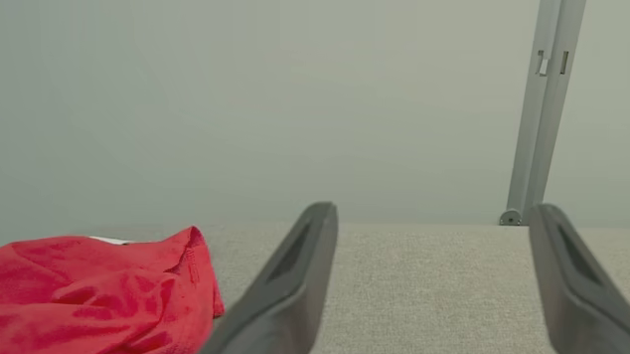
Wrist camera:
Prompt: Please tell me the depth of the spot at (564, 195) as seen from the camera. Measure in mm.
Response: 757

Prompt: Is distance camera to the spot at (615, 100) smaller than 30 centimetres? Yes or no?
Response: No

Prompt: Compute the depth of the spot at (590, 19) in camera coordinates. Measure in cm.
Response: 64.8

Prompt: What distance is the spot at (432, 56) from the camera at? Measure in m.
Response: 0.686

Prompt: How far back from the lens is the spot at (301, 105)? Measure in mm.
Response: 739

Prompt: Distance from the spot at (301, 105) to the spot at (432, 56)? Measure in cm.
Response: 20.6

